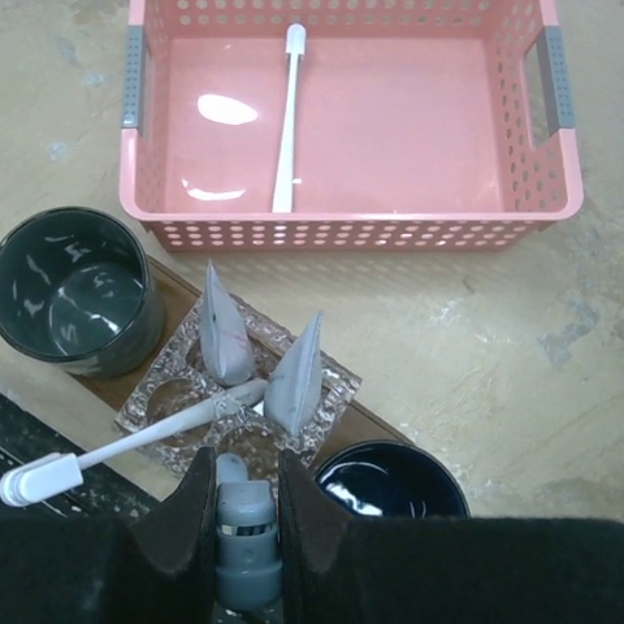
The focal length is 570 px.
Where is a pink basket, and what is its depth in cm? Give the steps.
Pixel: (351, 234)
Edge pixels: (121, 126), (575, 126)
Size in the image = 575 - 121 = 454 px
True size ≈ 29.8 cm
Depth = focal length × true size / size in the image = 570 × 29.8 / 454 = 37.4 cm
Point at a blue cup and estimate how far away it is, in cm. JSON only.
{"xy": [389, 449], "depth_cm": 30.2}
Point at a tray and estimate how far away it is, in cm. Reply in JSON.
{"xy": [174, 290], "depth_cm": 40.0}
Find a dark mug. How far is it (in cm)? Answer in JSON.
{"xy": [134, 326], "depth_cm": 31.3}
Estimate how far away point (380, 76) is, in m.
0.469
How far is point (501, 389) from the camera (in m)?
0.413
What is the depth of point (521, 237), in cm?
40.5
